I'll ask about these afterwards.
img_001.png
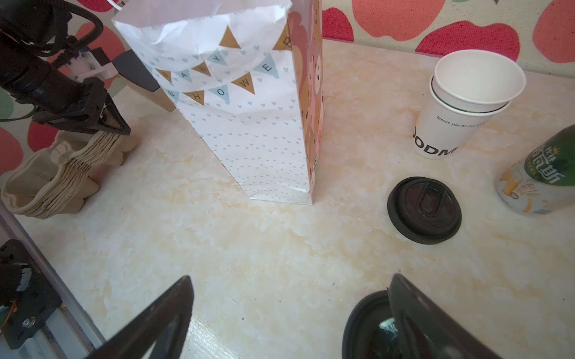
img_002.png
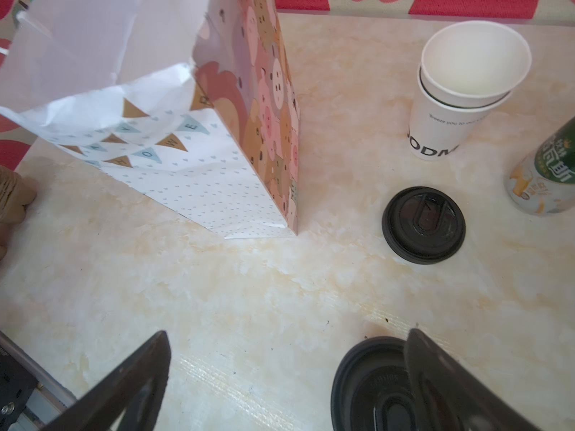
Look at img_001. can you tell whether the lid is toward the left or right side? right
